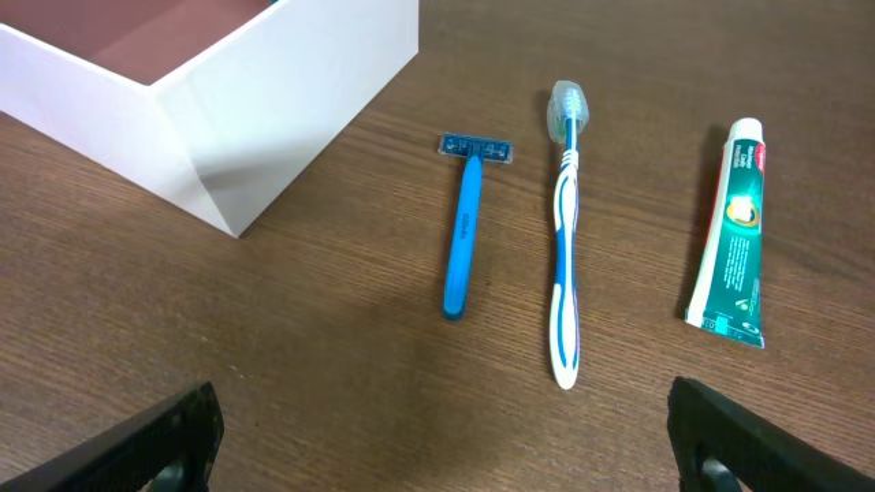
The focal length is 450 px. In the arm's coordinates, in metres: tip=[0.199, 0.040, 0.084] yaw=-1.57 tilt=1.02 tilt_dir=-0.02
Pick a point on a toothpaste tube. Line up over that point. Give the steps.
Toothpaste tube: at (725, 302)
Going straight down, the gripper lands at: (422, 469)
Gap right in the image ≈ 0.141 m
Gap up in the image ≈ 0.071 m
Image right, in the arm's axes = (cos(yaw), sin(yaw)) = (cos(-1.57), sin(-1.57)) = (0.001, -1.000)
Image up, in the arm's axes = (-sin(yaw), cos(yaw)) = (1.000, 0.001)
Move = gap right × image right + gap up × image up = 0.141 × (0.001, -1.000) + 0.071 × (1.000, 0.001) = (0.071, -0.141) m
Target = tip + move = (0.199, 0.040) + (0.071, -0.141) = (0.270, -0.101) m
Distance to move = √(0.071² + (-0.141)²) = 0.158 m
Already lined up (within 0.02 m)? 0.158 ≥ 0.02, so no
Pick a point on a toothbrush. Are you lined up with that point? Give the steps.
Toothbrush: at (566, 110)
Going straight down, the gripper lands at: (422, 469)
Gap right in the image ≈ 0.080 m
Gap up in the image ≈ 0.189 m
Image right, in the arm's axes = (cos(yaw), sin(yaw)) = (cos(-1.57), sin(-1.57)) = (0.001, -1.000)
Image up, in the arm's axes = (-sin(yaw), cos(yaw)) = (1.000, 0.001)
Move = gap right × image right + gap up × image up = 0.080 × (0.001, -1.000) + 0.189 × (1.000, 0.001) = (0.189, -0.080) m
Target = tip + move = (0.199, 0.040) + (0.189, -0.080) = (0.388, -0.040) m
Distance to move = √(0.189² + (-0.080)²) = 0.205 m
Lined up (within 0.02 m)? 0.205 ≥ 0.02, so no
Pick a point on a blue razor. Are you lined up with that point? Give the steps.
Blue razor: at (479, 149)
Going straight down, the gripper lands at: (422, 469)
Gap right in the image ≈ 0.029 m
Gap up in the image ≈ 0.168 m
Image right, in the arm's axes = (cos(yaw), sin(yaw)) = (cos(-1.57), sin(-1.57)) = (0.001, -1.000)
Image up, in the arm's axes = (-sin(yaw), cos(yaw)) = (1.000, 0.001)
Move = gap right × image right + gap up × image up = 0.029 × (0.001, -1.000) + 0.168 × (1.000, 0.001) = (0.168, -0.029) m
Target = tip + move = (0.199, 0.040) + (0.168, -0.029) = (0.367, 0.011) m
Distance to move = √(0.168² + (-0.029)²) = 0.170 m
Lined up (within 0.02 m)? 0.170 ≥ 0.02, so no
